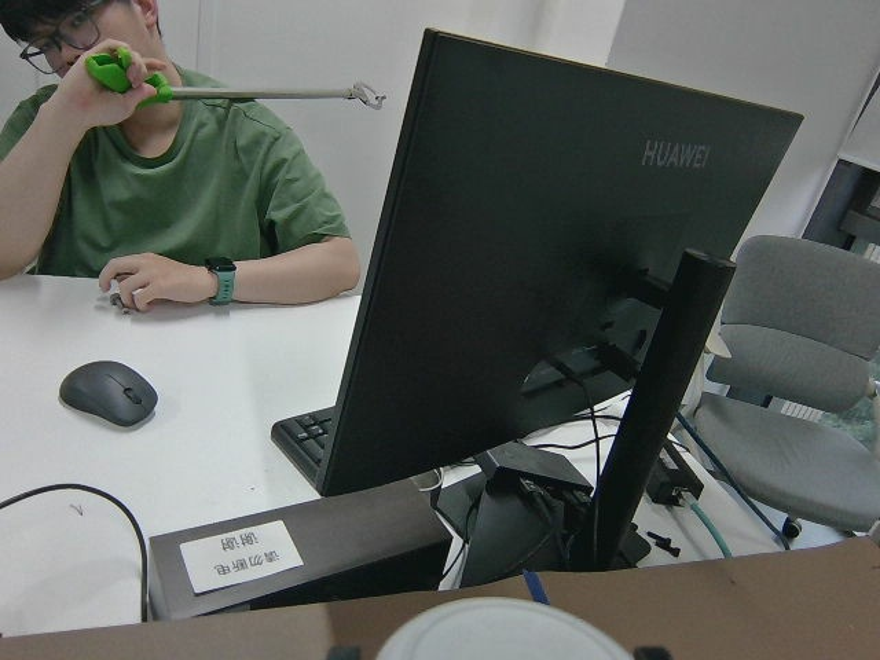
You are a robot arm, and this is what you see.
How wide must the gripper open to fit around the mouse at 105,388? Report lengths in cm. 6.4 cm
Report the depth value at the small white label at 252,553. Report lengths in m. 0.478 m
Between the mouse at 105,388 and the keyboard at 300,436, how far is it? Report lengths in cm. 21.2 cm
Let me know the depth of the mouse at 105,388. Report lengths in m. 0.676 m
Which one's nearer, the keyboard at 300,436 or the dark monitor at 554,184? The dark monitor
